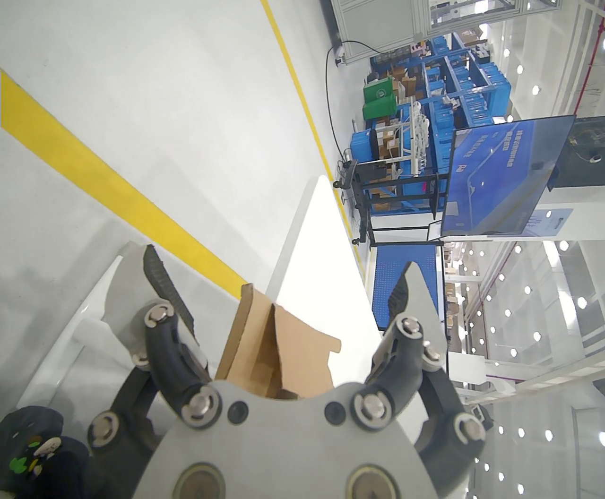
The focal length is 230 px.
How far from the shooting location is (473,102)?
3.16 meters

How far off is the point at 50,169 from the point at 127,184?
0.18 m

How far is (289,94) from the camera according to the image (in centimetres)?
150.3

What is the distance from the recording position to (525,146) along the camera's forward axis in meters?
1.65

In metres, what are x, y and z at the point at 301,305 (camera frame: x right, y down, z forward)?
(0.013, 0.055, 0.239)

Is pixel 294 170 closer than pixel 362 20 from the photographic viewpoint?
Yes

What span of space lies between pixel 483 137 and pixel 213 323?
7.737 ft

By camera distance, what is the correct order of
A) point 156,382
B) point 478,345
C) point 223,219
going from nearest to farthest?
point 156,382 → point 223,219 → point 478,345

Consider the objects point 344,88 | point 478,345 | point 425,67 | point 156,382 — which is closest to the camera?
point 156,382

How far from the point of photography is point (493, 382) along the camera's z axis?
14.887 feet

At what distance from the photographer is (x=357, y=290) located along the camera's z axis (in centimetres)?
47.0

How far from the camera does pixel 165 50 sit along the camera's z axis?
0.72 meters

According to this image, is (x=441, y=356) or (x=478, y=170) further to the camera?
(x=478, y=170)

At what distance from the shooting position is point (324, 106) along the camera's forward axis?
2.11 meters

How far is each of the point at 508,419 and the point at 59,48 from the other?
8150 millimetres

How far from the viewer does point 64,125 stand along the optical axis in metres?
0.50

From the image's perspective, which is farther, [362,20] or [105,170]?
[362,20]

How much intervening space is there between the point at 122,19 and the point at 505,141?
8.108 feet

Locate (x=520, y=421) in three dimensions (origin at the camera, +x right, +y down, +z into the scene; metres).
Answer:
(4.965, 3.607, 4.284)

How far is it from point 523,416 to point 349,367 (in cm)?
697.5

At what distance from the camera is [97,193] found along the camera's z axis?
0.58 m

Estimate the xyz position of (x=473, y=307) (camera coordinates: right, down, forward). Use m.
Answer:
(4.882, 1.441, 5.784)

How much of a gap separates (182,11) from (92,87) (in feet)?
1.69
